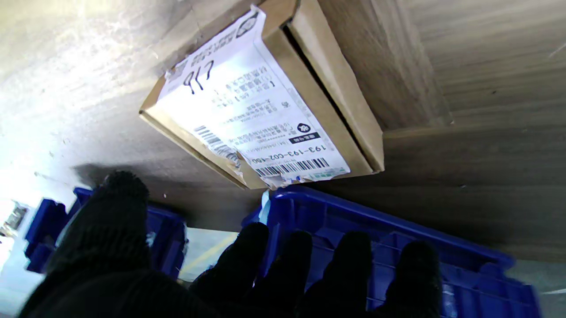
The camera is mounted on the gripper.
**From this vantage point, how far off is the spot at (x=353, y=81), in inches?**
~4.9 in

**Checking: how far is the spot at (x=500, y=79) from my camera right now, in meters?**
~0.114 m

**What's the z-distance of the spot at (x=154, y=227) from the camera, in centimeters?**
~39.5 cm

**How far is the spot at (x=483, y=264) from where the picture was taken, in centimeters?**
~26.9 cm

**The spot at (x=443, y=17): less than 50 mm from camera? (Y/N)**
N

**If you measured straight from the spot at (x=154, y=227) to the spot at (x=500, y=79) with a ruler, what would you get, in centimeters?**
~43.7 cm

